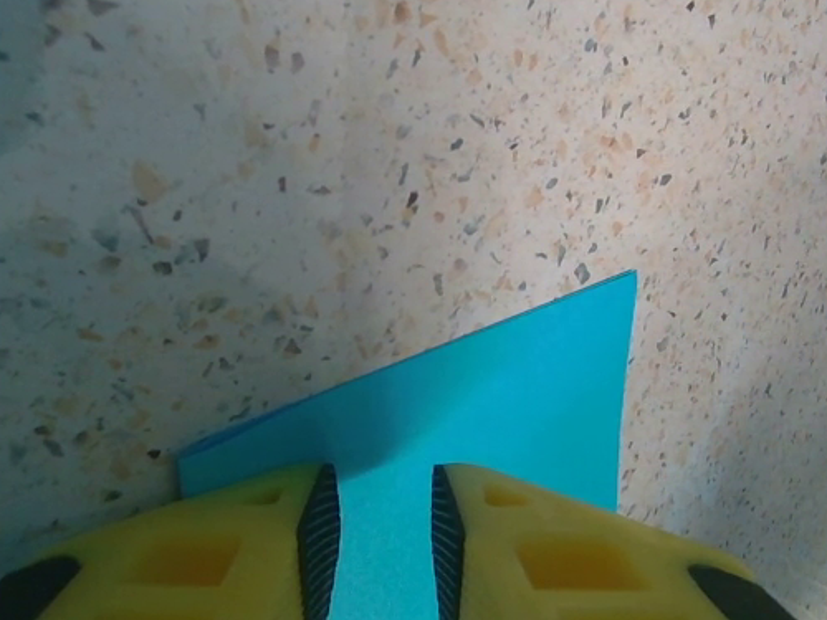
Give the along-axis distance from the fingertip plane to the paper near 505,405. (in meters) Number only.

0.022

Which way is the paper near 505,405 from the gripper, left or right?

right

